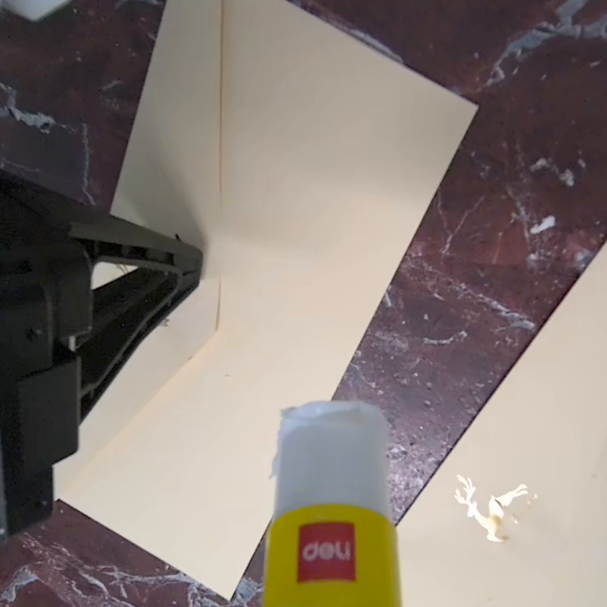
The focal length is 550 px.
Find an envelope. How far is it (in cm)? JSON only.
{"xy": [304, 201], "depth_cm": 20.1}
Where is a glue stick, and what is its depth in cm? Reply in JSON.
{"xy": [333, 551], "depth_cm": 9.3}
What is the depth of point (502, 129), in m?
0.18
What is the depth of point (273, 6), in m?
0.18
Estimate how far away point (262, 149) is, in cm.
19.9
